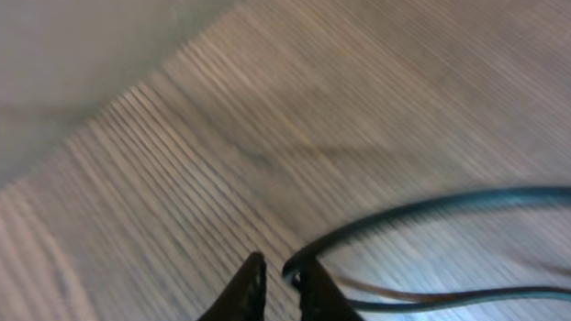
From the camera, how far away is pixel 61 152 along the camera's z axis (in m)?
0.188

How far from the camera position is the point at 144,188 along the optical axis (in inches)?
7.01

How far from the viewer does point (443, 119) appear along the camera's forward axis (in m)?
0.173

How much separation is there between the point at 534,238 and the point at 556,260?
0.014 meters

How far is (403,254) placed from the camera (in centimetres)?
15.7

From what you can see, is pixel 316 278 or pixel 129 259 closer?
pixel 316 278

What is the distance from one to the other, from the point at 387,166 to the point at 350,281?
6.6cm

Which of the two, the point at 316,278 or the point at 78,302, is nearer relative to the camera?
the point at 316,278

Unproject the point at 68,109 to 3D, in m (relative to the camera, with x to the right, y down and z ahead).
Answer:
(-0.138, -0.032, 0.188)

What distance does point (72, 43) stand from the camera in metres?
0.165

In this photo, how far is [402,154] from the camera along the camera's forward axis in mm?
170

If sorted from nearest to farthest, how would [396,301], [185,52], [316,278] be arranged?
[316,278]
[396,301]
[185,52]

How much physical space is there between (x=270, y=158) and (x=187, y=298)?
90 millimetres

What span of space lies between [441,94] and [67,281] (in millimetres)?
244

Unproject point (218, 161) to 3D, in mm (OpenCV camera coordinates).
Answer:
(-40, 1, 178)

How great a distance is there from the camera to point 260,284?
0.259ft

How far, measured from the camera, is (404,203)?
0.163m

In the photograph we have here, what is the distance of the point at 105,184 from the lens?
0.181 meters

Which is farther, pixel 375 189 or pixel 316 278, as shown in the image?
pixel 375 189

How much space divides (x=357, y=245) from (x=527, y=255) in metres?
0.086

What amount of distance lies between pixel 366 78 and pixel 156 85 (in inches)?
5.29

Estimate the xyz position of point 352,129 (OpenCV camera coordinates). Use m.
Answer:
(0.040, -0.018, 0.176)

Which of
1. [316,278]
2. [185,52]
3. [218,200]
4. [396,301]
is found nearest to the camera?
[316,278]
